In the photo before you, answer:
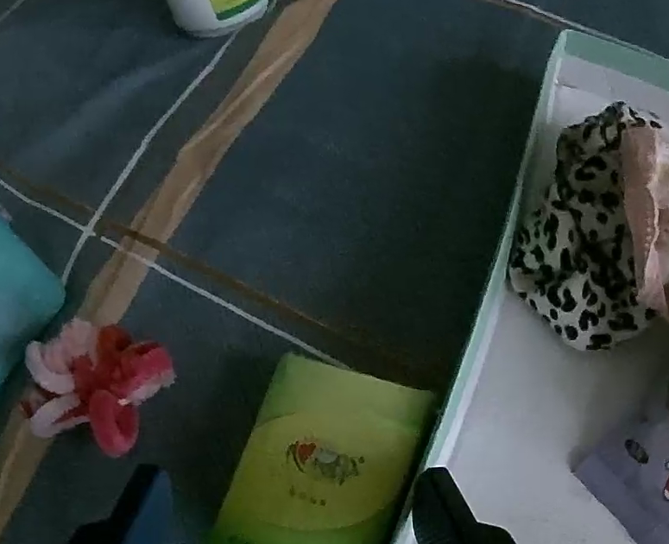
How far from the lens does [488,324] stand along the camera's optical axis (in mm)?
155

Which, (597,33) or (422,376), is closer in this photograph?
(422,376)

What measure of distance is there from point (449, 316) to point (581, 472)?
6.6 cm

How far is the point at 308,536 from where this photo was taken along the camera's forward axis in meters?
0.12

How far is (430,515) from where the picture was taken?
0.333 ft

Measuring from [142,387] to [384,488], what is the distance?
8.1cm

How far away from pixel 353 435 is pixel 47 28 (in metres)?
0.32

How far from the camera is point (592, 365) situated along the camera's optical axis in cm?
15.5

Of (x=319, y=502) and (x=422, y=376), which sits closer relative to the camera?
(x=319, y=502)

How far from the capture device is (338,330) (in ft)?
0.56

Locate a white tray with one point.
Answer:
(485, 332)

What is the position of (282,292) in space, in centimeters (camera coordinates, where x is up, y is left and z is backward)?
(-0.7, 1.8, -18.0)

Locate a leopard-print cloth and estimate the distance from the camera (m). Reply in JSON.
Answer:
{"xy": [580, 255], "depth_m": 0.152}

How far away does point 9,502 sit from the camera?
15.0cm

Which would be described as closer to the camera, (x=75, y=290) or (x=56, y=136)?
(x=75, y=290)

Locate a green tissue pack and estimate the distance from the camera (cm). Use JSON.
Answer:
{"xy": [321, 488], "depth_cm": 12.8}

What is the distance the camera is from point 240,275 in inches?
7.28

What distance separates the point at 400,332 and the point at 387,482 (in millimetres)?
54

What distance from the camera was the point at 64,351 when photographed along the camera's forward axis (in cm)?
15.3

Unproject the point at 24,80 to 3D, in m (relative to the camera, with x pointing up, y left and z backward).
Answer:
(0.121, 0.181, -0.265)
